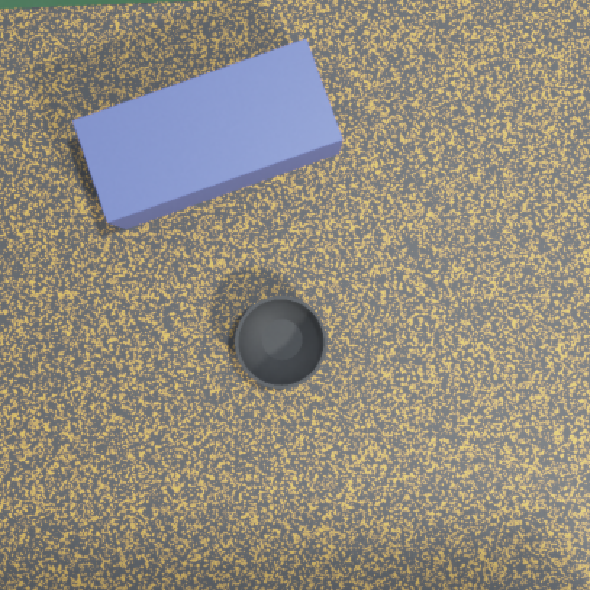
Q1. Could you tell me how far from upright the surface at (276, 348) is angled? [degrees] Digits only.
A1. 89

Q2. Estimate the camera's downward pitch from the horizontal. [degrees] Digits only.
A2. 89

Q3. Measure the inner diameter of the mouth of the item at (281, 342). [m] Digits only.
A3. 0.09

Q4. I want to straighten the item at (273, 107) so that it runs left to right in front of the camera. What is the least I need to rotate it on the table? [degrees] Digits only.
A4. 20

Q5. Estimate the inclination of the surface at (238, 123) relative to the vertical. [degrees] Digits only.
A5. 90

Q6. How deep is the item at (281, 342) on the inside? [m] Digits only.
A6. 0.04

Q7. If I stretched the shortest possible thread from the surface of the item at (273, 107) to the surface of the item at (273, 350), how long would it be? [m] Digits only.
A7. 0.13

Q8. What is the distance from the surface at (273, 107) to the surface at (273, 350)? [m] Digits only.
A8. 0.26

